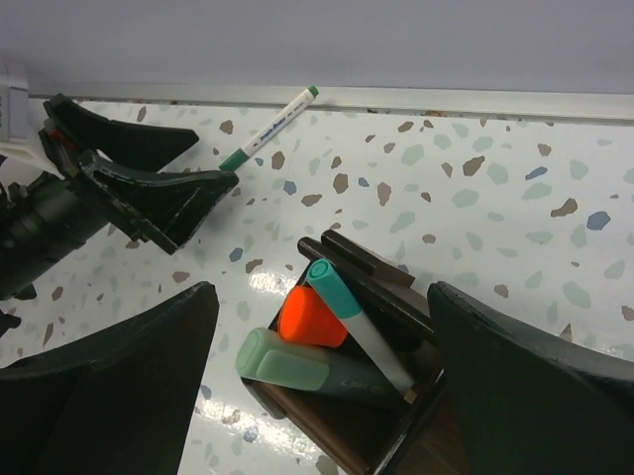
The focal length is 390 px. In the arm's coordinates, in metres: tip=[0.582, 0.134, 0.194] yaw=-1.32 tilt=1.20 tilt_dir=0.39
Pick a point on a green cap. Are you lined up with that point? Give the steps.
Green cap: pixel (271, 360)
Spot straight below the gripper: (337, 297)
Gap right in the image ≈ -0.031 m
Gap up in the image ≈ -0.025 m
Image right, in the arm's axes = (cos(yaw), sin(yaw)) = (cos(-1.32), sin(-1.32)) = (0.248, -0.969)
Image up, in the arm's axes = (-sin(yaw), cos(yaw)) = (0.969, 0.248)
Move = gap right × image right + gap up × image up = -0.031 × (0.248, -0.969) + (-0.025) × (0.969, 0.248) = (-0.032, 0.024) m
Goal = tip + move = (0.582, 0.134) + (-0.032, 0.024) = (0.550, 0.158) m
Distance to move = √((-0.032)² + 0.024²) = 0.040 m
Lined up (within 0.02 m)? 0.040 ≥ 0.02, so no
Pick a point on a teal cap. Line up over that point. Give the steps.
Teal cap: pixel (324, 279)
Spot straight below the gripper: (337, 297)
Gap right in the image ≈ -0.003 m
Gap up in the image ≈ 0.007 m
Image right, in the arm's axes = (cos(yaw), sin(yaw)) = (cos(-1.32), sin(-1.32)) = (0.248, -0.969)
Image up, in the arm's axes = (-sin(yaw), cos(yaw)) = (0.969, 0.248)
Move = gap right × image right + gap up × image up = -0.003 × (0.248, -0.969) + 0.007 × (0.969, 0.248) = (0.006, 0.005) m
Goal = tip + move = (0.582, 0.134) + (0.006, 0.005) = (0.588, 0.139) m
Distance to move = √(0.006² + 0.005²) = 0.008 m
Lined up before moving (within 0.02 m)? 0.008 < 0.02, so yes
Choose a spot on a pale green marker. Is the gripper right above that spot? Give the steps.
Pale green marker: pixel (302, 101)
Spot straight below the gripper: (337, 297)
Gap right in the image ≈ -0.079 m
Gap up in the image ≈ 0.219 m
Image right, in the arm's axes = (cos(yaw), sin(yaw)) = (cos(-1.32), sin(-1.32)) = (0.248, -0.969)
Image up, in the arm's axes = (-sin(yaw), cos(yaw)) = (0.969, 0.248)
Move = gap right × image right + gap up × image up = -0.079 × (0.248, -0.969) + 0.219 × (0.969, 0.248) = (0.193, 0.131) m
Goal = tip + move = (0.582, 0.134) + (0.193, 0.131) = (0.775, 0.265) m
Distance to move = √(0.193² + 0.131²) = 0.233 m
Lined up (within 0.02 m)? 0.233 ≥ 0.02, so no
